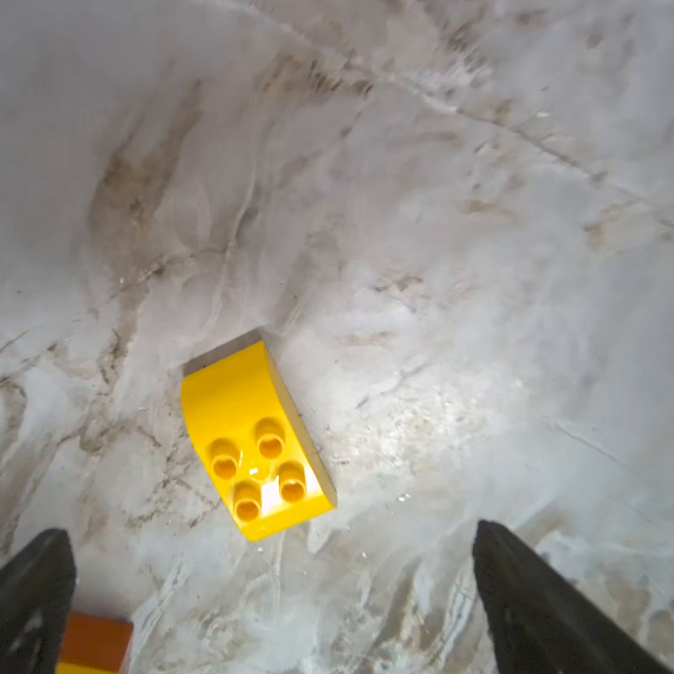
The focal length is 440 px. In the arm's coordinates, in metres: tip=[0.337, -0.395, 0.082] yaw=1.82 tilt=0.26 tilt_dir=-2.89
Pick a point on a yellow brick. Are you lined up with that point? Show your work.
Yellow brick: pixel (255, 443)
Going straight down, the gripper lands at: (273, 434)
Offset right in the picture ≈ -0.006 m
Offset up in the picture ≈ -0.004 m
Picture right, in the arm's axes = (cos(yaw), sin(yaw)) = (cos(1.82), sin(1.82)) = (-0.247, 0.969)
Picture up, in the arm's axes = (-sin(yaw), cos(yaw)) = (-0.969, -0.247)
Move = offset right × picture right + offset up × picture up = -0.006 × (-0.247, 0.969) + (-0.004) × (-0.969, -0.247) = (0.005, -0.005) m
Target = tip + move = (0.337, -0.395) + (0.005, -0.005) = (0.342, -0.400) m
Length of the move = √(0.005² + (-0.005)²) = 0.007 m
Lined up (within 0.02 m)? 0.007 < 0.02, so yes
